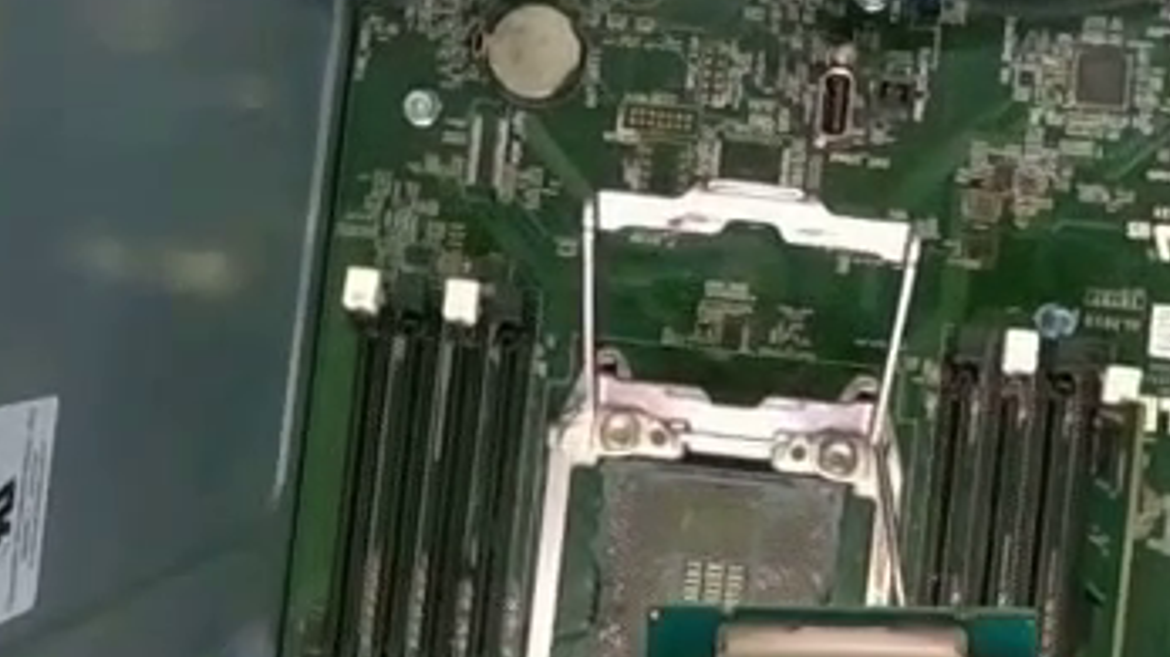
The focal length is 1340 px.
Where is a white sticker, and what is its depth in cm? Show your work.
Position in the image: (18, 443)
Endpoints: (0, 621), (25, 404)
Span in the image = √((25 - 0)² + (621 - 404)²) = 218 px
Real span ≈ 3.0 cm
Distance = focal length · real span / span in the image = 1340 · 3.0 / 218 = 18.4 cm
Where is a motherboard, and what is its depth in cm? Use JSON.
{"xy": [760, 281], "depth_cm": 29.0}
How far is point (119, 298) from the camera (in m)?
0.202
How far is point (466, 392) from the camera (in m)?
0.286
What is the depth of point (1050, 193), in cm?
29.1
